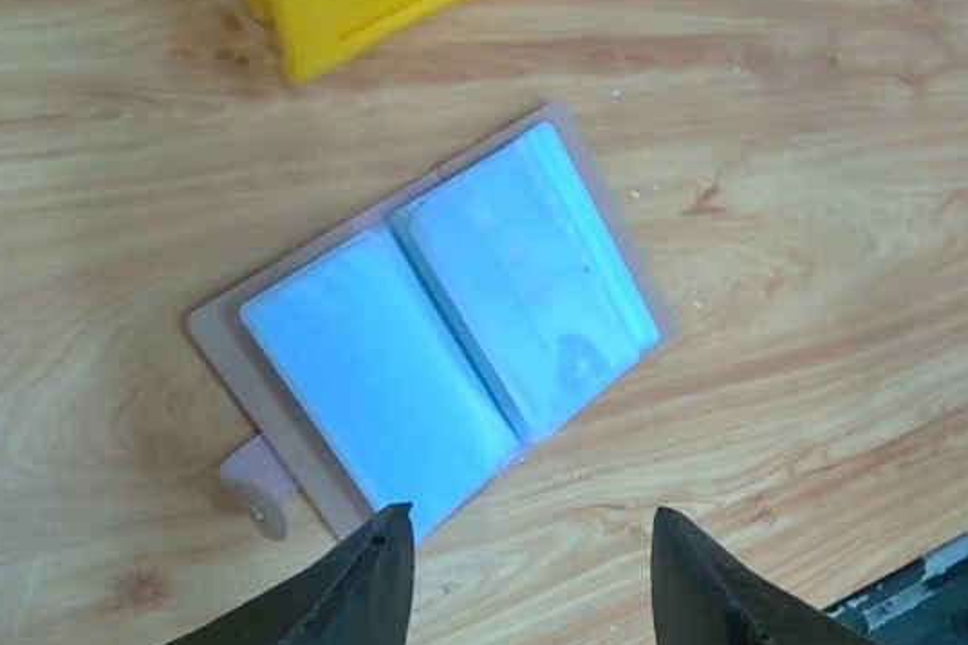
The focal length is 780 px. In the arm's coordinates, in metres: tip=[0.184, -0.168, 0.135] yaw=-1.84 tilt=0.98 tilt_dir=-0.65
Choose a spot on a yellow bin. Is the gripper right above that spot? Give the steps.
Yellow bin: pixel (335, 24)
Spot straight below the gripper: (357, 477)
Error right in the image ≈ -0.016 m
Error up in the image ≈ 0.129 m
Image right, in the arm's axes = (cos(yaw), sin(yaw)) = (cos(-1.84), sin(-1.84)) = (-0.266, -0.964)
Image up, in the arm's axes = (-sin(yaw), cos(yaw)) = (0.964, -0.266)
Move = error right × image right + error up × image up = -0.016 × (-0.266, -0.964) + 0.129 × (0.964, -0.266) = (0.129, -0.019) m
New position = tip + move = (0.184, -0.168) + (0.129, -0.019) = (0.313, -0.187) m
Distance to move = √(0.129² + (-0.019)²) = 0.130 m
Lined up (within 0.02 m)? 0.130 ≥ 0.02, so no
